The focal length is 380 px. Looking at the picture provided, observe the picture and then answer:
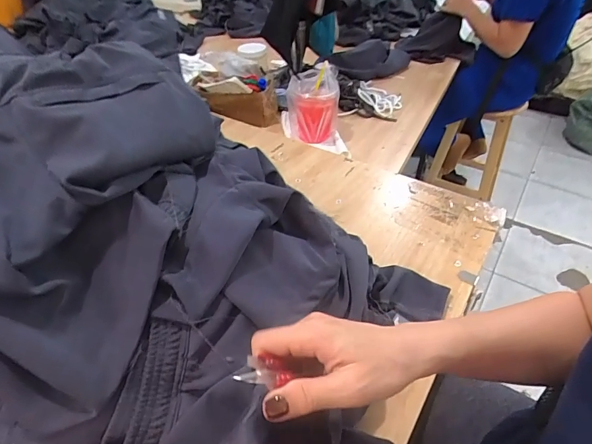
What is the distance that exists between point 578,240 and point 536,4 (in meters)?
1.087

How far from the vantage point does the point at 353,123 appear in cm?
104.5

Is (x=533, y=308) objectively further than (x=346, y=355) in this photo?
Yes

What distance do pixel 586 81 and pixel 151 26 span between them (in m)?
2.222

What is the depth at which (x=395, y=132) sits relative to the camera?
101.9 cm

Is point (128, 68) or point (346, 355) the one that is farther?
point (128, 68)

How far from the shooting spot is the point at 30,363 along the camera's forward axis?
0.311 meters

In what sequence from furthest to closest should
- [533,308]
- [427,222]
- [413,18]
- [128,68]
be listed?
[413,18] > [427,222] > [128,68] > [533,308]

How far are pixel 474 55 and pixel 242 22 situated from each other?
3.071 feet

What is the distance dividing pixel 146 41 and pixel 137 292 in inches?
52.69

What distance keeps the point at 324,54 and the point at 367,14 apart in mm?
365

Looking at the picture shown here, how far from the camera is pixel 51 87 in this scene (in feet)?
1.250

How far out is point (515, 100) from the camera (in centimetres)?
132.9

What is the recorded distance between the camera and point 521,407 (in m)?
0.440

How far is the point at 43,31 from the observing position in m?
1.269

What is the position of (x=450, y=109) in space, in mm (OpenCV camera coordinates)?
(571, -415, 1407)

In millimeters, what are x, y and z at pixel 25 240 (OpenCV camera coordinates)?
(-231, 16, 325)

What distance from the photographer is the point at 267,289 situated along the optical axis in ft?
1.278

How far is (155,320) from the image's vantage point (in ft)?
1.163

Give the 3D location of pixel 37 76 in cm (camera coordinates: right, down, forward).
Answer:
(-25.6, -14.4, 37.8)

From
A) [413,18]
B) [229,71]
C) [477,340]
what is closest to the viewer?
[477,340]

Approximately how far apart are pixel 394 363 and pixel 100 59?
428mm

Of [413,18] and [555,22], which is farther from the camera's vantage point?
[413,18]
